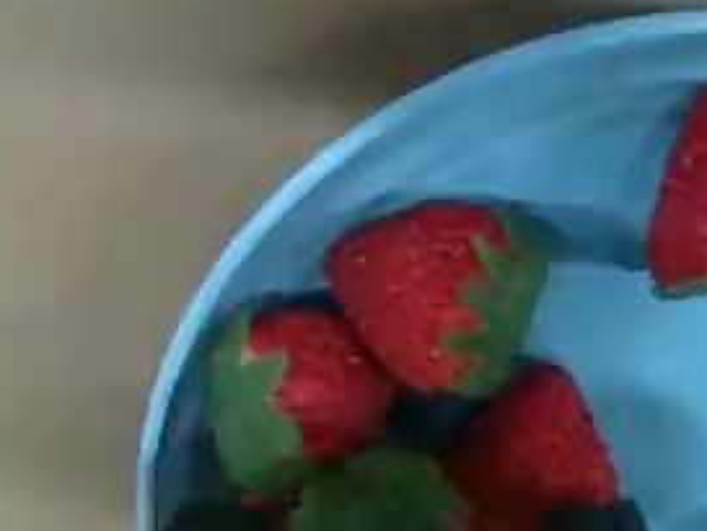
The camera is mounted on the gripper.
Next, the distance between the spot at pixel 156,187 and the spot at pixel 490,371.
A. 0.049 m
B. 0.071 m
B
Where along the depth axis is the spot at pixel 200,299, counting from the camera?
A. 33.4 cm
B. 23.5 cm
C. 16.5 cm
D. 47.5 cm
C
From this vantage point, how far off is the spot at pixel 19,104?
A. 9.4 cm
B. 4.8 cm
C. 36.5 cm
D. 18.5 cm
D
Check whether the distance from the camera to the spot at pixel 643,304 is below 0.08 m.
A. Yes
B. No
B
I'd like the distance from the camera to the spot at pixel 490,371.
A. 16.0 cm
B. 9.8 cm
A
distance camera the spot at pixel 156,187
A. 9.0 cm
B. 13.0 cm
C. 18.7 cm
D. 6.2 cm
C
